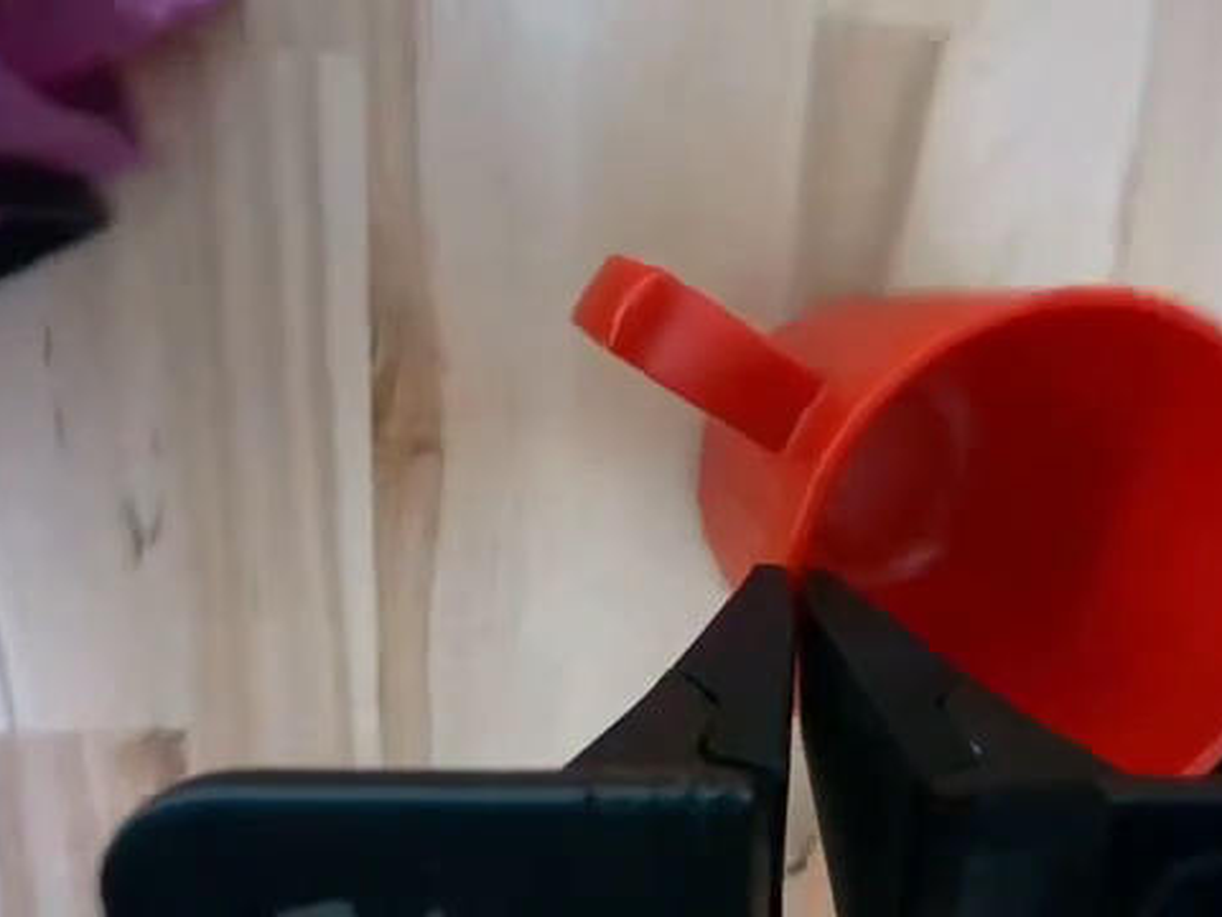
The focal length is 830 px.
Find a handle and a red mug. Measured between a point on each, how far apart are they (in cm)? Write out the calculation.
Handle: at (665, 329), depth ≈ 11.4 cm
Red mug: at (1017, 454), depth ≈ 17.6 cm
Gap in the image plane ≈ 7.2 cm
Depth gap = 17.6 - 11.4 = 6.2 cm
Distance = sqrt(gap in the image plane^2 + depth gap^2) = sqrt(7.2^2 + 6.2^2) = 9.5 cm
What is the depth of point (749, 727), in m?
0.064
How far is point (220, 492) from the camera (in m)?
0.180
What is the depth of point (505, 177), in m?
0.174
